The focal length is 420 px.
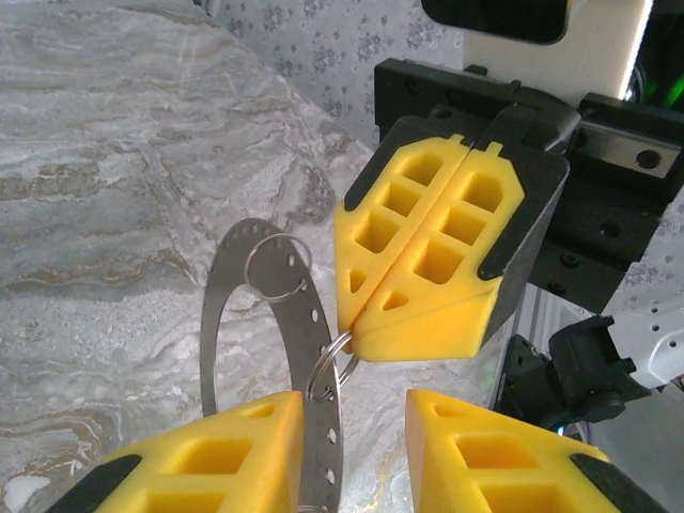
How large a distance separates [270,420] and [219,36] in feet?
2.375

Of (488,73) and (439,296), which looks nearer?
(439,296)

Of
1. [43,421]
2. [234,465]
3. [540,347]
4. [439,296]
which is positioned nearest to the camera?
[234,465]

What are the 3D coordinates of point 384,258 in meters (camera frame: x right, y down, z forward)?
(0.010, 0.000, 0.111)

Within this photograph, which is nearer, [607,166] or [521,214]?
[521,214]

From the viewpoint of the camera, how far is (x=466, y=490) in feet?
0.180

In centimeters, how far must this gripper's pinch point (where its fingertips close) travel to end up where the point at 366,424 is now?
32.1

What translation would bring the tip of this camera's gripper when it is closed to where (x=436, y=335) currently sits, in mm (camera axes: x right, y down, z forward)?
(22, -15, 15)

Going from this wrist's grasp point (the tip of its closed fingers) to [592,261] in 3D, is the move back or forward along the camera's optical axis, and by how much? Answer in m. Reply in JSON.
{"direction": "forward", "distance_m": 0.046}

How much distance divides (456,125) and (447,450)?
96 millimetres

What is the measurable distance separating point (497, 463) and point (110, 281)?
14.15 inches

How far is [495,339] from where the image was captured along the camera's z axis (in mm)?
556

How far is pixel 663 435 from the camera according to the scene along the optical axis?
0.550 metres

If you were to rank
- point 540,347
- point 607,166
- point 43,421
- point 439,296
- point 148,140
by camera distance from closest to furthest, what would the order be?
1. point 439,296
2. point 607,166
3. point 43,421
4. point 148,140
5. point 540,347

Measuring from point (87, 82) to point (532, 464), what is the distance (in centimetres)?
56.5

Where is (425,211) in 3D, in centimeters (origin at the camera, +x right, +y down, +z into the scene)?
(2.1, -1.2, 11.4)

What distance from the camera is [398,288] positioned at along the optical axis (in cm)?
10.7

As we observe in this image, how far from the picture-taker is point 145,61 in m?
0.538

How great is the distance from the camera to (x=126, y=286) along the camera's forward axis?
355mm

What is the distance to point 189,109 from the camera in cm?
52.5

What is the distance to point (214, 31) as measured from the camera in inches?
26.03

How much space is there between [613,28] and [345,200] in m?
0.083

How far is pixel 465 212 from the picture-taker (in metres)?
0.110

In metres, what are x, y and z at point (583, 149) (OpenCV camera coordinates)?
(0.073, -0.033, 0.128)

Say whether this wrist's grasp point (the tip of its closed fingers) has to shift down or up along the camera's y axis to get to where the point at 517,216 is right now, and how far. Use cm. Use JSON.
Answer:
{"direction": "up", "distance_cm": 4.5}

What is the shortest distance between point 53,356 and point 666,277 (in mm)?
793

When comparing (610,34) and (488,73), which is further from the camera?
(488,73)
